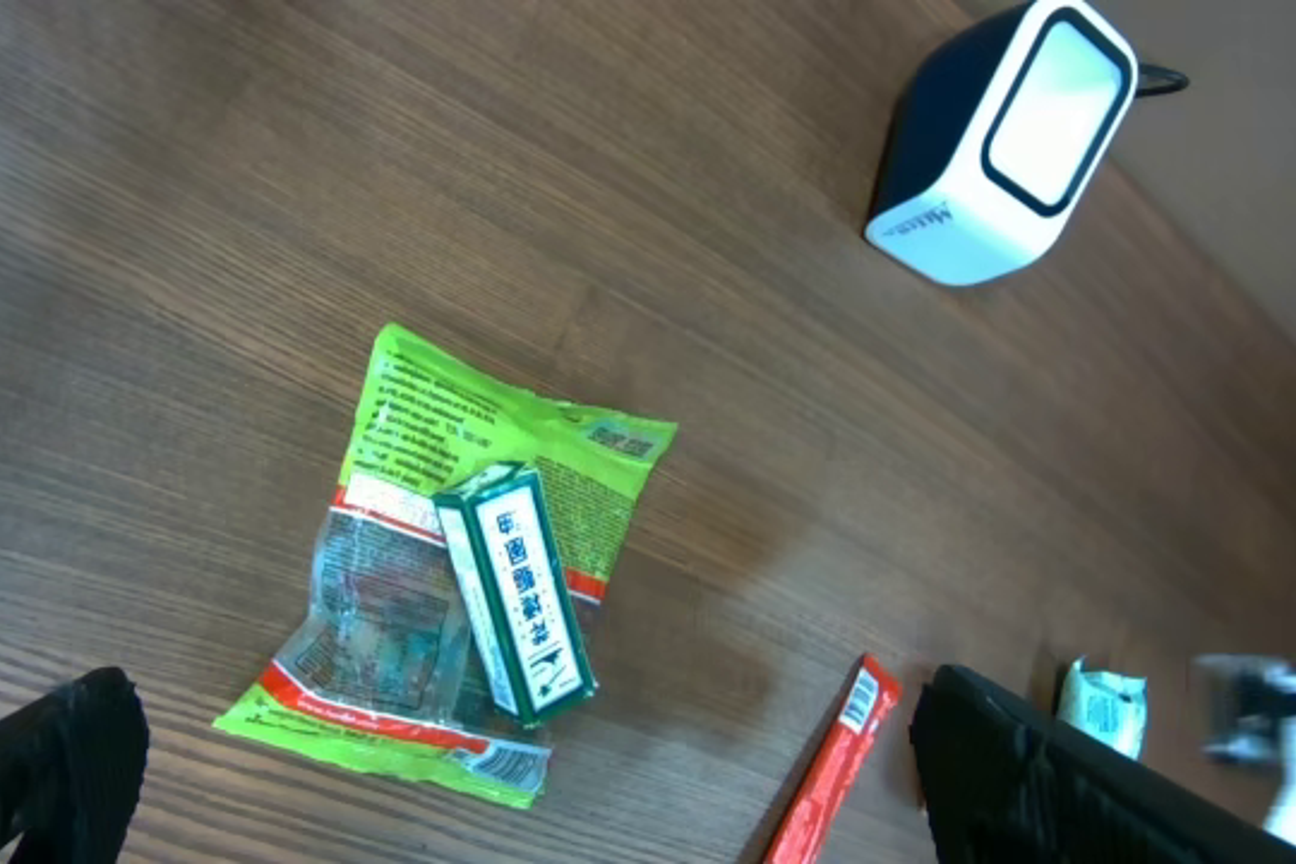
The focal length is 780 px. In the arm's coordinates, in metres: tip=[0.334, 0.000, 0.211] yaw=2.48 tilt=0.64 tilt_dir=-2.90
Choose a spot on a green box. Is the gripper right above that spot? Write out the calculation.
Green box: pixel (493, 512)
Where the gripper would land: (287, 536)
Error right in the picture ~ 0.066 m
Error up in the picture ~ 0.011 m
Picture right, in the arm's axes = (cos(yaw), sin(yaw)) = (cos(2.48), sin(2.48)) = (-0.789, 0.614)
Picture up, in the arm's axes = (-sin(yaw), cos(yaw)) = (-0.614, -0.789)
Move = error right * picture right + error up * picture up = 0.066 * (-0.789, 0.614) + 0.011 * (-0.614, -0.789) = (-0.059, 0.032) m
New position = tip + move = (0.334, 0.000) + (-0.059, 0.032) = (0.275, 0.032) m
Distance to move = sqrt((-0.059)**2 + 0.032**2) = 0.067 m
Lined up (within 0.02 m)? 0.067 >= 0.02, so no
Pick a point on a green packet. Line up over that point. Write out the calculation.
Green packet: pixel (370, 697)
Where the gripper would land: (287, 536)
Error right in the picture ~ 0.026 m
Error up in the picture ~ -0.057 m
Picture right, in the arm's axes = (cos(yaw), sin(yaw)) = (cos(2.48), sin(2.48)) = (-0.789, 0.614)
Picture up, in the arm's axes = (-sin(yaw), cos(yaw)) = (-0.614, -0.789)
Move = error right * picture right + error up * picture up = 0.026 * (-0.789, 0.614) + (-0.057) * (-0.614, -0.789) = (0.014, 0.061) m
New position = tip + move = (0.334, 0.000) + (0.014, 0.061) = (0.348, 0.061) m
Distance to move = sqrt(0.014**2 + 0.061**2) = 0.063 m
Lined up before the move (within 0.02 m)? 0.063 >= 0.02, so no
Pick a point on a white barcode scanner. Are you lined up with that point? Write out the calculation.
White barcode scanner: pixel (1016, 99)
Where the gripper would land: (287, 536)
Error right in the picture ~ 0.324 m
Error up in the picture ~ 0.205 m
Picture right, in the arm's axes = (cos(yaw), sin(yaw)) = (cos(2.48), sin(2.48)) = (-0.789, 0.614)
Picture up, in the arm's axes = (-sin(yaw), cos(yaw)) = (-0.614, -0.789)
Move = error right * picture right + error up * picture up = 0.324 * (-0.789, 0.614) + 0.205 * (-0.614, -0.789) = (-0.382, 0.037) m
New position = tip + move = (0.334, 0.000) + (-0.382, 0.037) = (-0.048, 0.037) m
Distance to move = sqrt((-0.382)**2 + 0.037**2) = 0.384 m
Lined up (within 0.02 m)? 0.384 >= 0.02, so no
